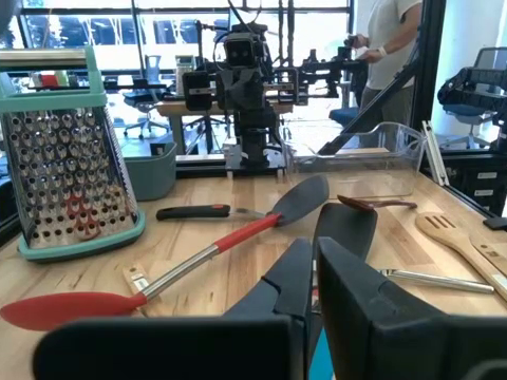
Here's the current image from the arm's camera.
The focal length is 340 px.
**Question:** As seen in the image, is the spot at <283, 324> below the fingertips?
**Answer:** yes

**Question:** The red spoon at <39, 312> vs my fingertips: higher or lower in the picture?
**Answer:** lower

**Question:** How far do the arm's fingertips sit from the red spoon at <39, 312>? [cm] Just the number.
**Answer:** 29.3

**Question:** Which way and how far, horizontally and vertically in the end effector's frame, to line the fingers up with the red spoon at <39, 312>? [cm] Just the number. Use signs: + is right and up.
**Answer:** [-21.9, -13.8]

